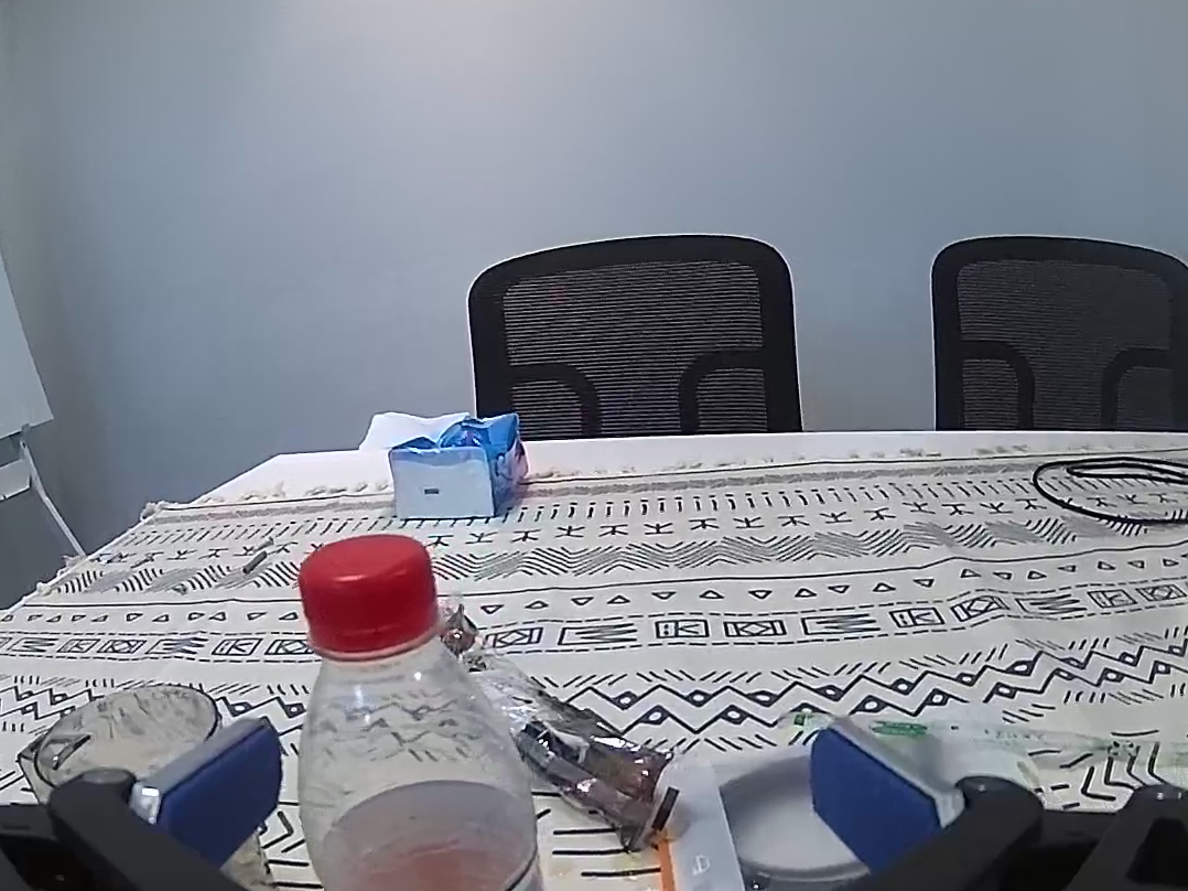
To set a cup down as far from the red cap near (x=367, y=591) as possible, which side of the image should it go on, right or left?

right

To put a marker next to the red cap near (x=367, y=591) on the side farthest from the small wrapper near (x=612, y=775), should it go on the right or left of the red cap near (x=367, y=591) in the photo?

left

To focus on the red cap near (x=367, y=591) instead of the small wrapper near (x=612, y=775), should a photographer set the lens nearer or farther?

nearer

A horizontal line sweeps down the photo from the top edge. Which of the small wrapper near (x=612, y=775) or the red cap near (x=367, y=591) does it touch first?

the red cap

Which statement about distance from the camera is true: the small wrapper near (x=612, y=775) is nearer or the red cap near (x=367, y=591) is nearer?

the red cap is nearer

